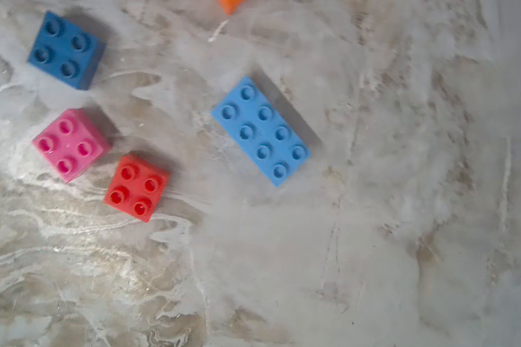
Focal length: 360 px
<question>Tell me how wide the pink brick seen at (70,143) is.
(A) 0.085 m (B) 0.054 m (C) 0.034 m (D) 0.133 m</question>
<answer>C</answer>
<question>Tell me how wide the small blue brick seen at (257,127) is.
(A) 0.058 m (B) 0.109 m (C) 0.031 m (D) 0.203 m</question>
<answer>C</answer>
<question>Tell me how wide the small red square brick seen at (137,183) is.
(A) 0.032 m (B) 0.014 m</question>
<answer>A</answer>
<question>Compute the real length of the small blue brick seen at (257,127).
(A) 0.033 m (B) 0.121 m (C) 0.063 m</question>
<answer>C</answer>
